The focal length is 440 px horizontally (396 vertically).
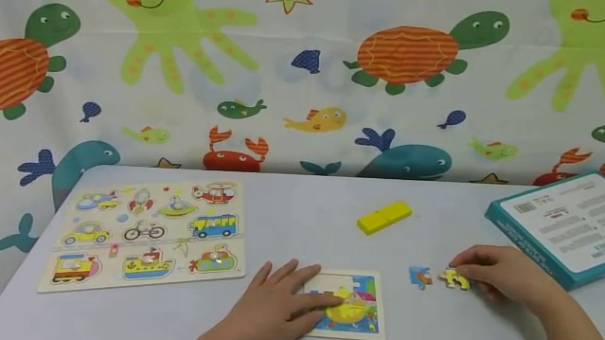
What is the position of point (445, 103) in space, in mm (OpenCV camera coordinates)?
(239, -125, 747)

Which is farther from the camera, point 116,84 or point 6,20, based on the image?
point 116,84

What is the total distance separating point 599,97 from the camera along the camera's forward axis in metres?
0.693

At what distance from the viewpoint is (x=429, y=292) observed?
25.52 inches

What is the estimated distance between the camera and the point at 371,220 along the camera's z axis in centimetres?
73.3

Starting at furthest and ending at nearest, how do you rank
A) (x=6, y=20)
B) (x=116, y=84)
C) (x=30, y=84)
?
(x=116, y=84) → (x=30, y=84) → (x=6, y=20)

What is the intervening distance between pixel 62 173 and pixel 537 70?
0.813 m

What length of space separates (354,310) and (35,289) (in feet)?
1.489

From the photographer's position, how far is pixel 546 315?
547 millimetres

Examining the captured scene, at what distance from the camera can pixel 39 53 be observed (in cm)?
63.5

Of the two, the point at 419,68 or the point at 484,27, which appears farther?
the point at 419,68

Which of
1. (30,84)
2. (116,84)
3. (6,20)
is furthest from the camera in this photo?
(116,84)

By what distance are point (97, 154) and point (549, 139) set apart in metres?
0.808

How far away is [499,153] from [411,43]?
29.5 centimetres

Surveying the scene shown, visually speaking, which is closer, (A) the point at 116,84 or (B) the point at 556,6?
(B) the point at 556,6

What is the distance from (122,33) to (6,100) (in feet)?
0.667

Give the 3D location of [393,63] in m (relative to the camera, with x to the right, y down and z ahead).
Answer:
(0.143, -0.185, 0.690)

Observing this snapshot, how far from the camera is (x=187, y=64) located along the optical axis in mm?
699

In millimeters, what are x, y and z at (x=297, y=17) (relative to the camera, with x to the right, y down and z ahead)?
(-8, -248, 635)

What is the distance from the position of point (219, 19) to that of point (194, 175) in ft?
1.074

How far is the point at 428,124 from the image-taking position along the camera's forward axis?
777mm

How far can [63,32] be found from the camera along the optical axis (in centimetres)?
63.3

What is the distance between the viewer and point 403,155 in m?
0.835
